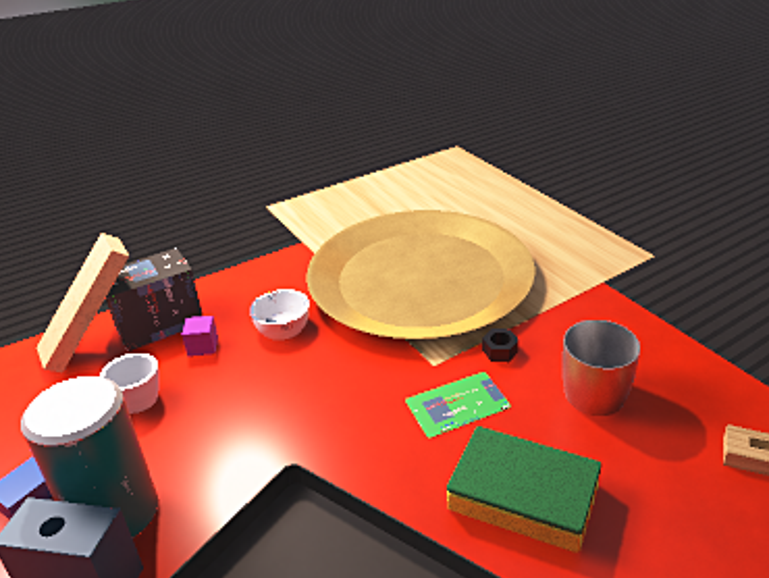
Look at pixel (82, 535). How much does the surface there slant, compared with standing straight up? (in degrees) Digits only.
90
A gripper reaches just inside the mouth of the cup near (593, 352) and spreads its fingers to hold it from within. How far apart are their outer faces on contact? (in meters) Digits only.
0.066
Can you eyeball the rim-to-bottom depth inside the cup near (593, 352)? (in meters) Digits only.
0.060
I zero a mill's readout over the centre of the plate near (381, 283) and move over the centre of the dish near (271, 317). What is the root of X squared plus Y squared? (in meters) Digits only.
0.170
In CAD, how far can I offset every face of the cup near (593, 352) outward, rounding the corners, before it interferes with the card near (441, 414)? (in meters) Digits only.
0.053
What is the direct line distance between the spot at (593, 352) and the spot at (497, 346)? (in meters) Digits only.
0.094
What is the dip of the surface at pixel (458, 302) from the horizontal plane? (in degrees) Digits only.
0
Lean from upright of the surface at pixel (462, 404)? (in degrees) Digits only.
90
